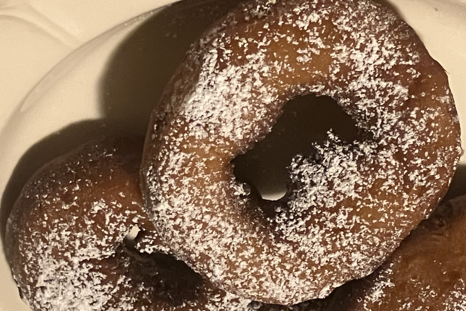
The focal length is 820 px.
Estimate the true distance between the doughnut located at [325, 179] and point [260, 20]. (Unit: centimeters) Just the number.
5.2
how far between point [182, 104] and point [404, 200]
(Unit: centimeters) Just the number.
7.5
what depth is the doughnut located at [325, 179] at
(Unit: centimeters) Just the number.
25.8
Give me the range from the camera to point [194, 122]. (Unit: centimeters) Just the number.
24.5
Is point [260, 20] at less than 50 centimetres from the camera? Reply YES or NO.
YES
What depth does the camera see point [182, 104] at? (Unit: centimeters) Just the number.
24.7
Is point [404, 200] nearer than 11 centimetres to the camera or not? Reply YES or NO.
NO
